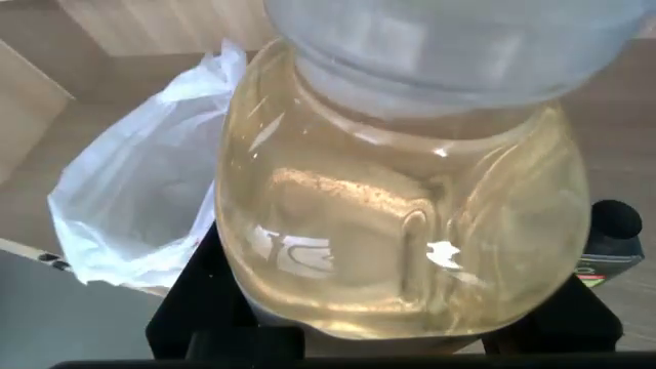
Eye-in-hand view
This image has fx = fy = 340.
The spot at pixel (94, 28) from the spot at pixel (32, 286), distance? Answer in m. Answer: 1.218
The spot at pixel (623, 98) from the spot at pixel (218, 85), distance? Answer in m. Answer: 0.537
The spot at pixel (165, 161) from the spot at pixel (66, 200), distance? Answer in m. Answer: 0.144
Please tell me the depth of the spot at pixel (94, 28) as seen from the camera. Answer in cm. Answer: 68.2
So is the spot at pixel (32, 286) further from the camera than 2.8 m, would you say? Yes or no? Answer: No
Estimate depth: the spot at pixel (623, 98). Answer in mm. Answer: 415
